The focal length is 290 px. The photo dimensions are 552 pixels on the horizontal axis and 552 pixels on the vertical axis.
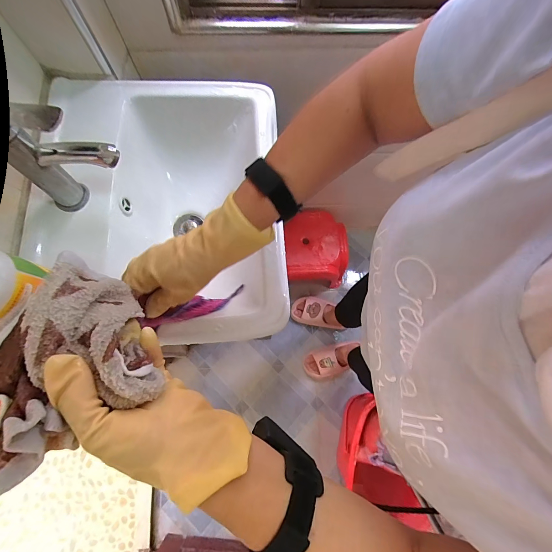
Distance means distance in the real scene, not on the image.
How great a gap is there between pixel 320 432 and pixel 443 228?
3.905ft

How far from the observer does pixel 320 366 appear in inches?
46.13

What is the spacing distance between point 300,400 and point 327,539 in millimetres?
1047

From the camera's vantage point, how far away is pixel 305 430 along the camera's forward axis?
1.165 metres

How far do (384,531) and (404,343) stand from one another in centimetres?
15.6

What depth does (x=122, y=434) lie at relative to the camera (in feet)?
0.637

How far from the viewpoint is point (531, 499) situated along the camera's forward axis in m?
0.136

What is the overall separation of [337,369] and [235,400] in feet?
1.444

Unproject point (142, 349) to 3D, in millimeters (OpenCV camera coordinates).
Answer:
(-118, 65, 253)

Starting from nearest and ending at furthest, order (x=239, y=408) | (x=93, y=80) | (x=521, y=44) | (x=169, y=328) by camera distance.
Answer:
(x=521, y=44) → (x=169, y=328) → (x=93, y=80) → (x=239, y=408)

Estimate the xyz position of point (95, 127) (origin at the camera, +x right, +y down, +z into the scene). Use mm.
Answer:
(-304, -251, 483)

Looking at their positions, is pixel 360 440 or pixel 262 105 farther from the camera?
pixel 360 440

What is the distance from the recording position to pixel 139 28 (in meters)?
0.515

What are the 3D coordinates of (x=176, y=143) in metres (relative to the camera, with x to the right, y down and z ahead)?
(-0.179, -0.239, 0.516)

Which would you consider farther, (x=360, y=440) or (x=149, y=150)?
(x=360, y=440)

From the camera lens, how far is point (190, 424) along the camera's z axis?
0.717 ft

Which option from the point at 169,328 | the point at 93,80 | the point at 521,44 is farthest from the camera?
the point at 93,80

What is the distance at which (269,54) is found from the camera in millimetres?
562

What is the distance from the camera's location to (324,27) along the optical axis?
0.530 metres

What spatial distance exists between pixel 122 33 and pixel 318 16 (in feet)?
1.174

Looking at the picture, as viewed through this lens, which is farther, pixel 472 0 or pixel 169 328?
pixel 169 328

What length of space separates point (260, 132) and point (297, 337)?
0.930 metres

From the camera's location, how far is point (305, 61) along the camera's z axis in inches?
22.60
